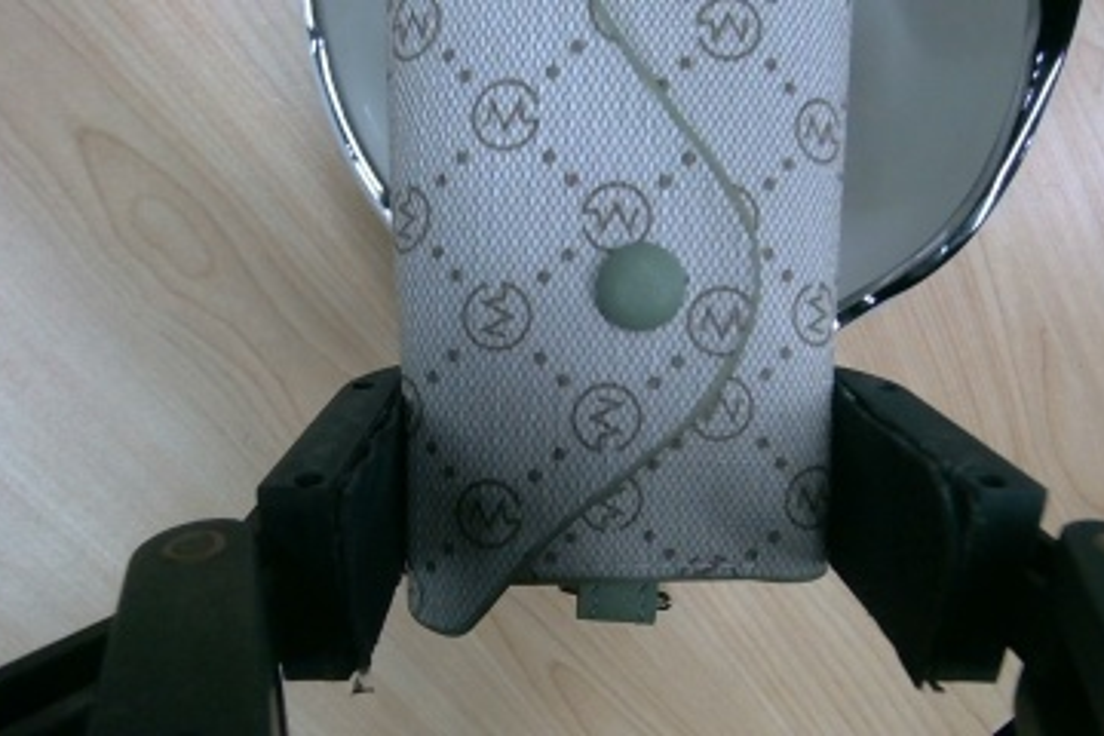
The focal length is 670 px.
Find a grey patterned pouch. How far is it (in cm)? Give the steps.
Position in the image: (617, 308)
Edge pixels: (403, 317), (832, 317)
Span in the image = 832 - 403 = 429 px
True span ≈ 5.3 cm
Distance = focal length * true span / span in the image = 670 * 5.3 / 429 = 8.3 cm
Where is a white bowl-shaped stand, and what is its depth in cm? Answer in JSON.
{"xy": [970, 170], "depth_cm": 11.5}
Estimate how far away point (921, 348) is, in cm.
24.4
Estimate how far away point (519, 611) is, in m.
0.228
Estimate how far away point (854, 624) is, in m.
0.266
